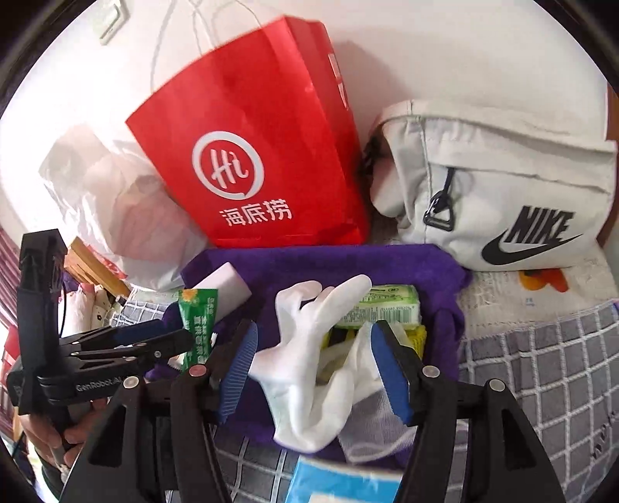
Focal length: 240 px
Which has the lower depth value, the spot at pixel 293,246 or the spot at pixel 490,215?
The spot at pixel 490,215 sits closer.
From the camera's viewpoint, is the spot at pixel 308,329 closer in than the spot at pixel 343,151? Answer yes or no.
yes
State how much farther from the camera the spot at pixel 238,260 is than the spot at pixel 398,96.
About 9.1 cm further away.
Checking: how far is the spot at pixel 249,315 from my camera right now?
Maybe 28.1 cm.
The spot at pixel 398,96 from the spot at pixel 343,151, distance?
It comes to 12.7 cm.
